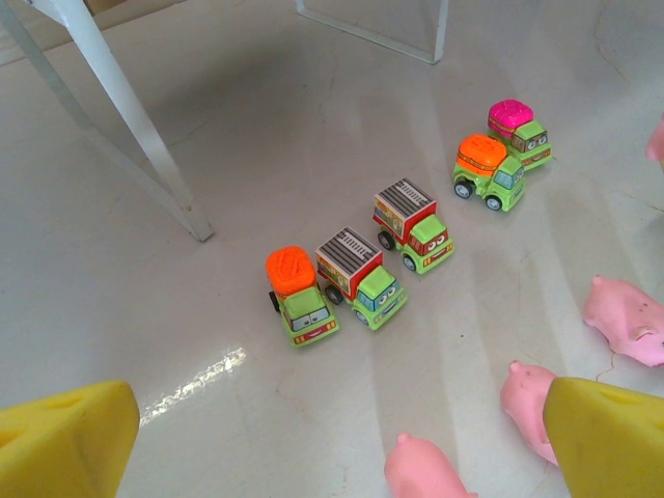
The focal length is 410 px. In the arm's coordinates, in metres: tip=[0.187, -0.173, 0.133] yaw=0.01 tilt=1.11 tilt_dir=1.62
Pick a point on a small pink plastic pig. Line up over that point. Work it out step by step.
Small pink plastic pig: at (618, 308)
Where the gripper would land: (361, 484)
Error right in the image ≈ 0.136 m
Error up in the image ≈ 0.073 m
Image right, in the arm's axes = (cos(yaw), sin(yaw)) = (cos(0.01), sin(0.01)) = (1.000, 0.010)
Image up, in the arm's axes = (-sin(yaw), cos(yaw)) = (-0.010, 1.000)
Move = error right × image right + error up × image up = 0.136 × (1.000, 0.010) + 0.073 × (-0.010, 1.000) = (0.135, 0.074) m
Target = tip + move = (0.187, -0.173) + (0.135, 0.074) = (0.322, -0.099) m
Distance to move = √(0.135² + 0.074²) = 0.154 m
Lined up before moving (within 0.02 m)? 0.154 ≥ 0.02, so no
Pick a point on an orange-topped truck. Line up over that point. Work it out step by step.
Orange-topped truck: at (309, 321)
Where the gripper would land: (361, 484)
Error right in the image ≈ -0.024 m
Error up in the image ≈ 0.075 m
Image right, in the arm's axes = (cos(yaw), sin(yaw)) = (cos(0.01), sin(0.01)) = (1.000, 0.010)
Image up, in the arm's axes = (-sin(yaw), cos(yaw)) = (-0.010, 1.000)
Move = error right × image right + error up × image up = -0.024 × (1.000, 0.010) + 0.075 × (-0.010, 1.000) = (-0.025, 0.075) m
Target = tip + move = (0.187, -0.173) + (-0.025, 0.075) = (0.162, -0.098) m
Distance to move = √((-0.025)² + 0.075²) = 0.079 m
Lined up before moving (within 0.02 m)? 0.079 ≥ 0.02, so no
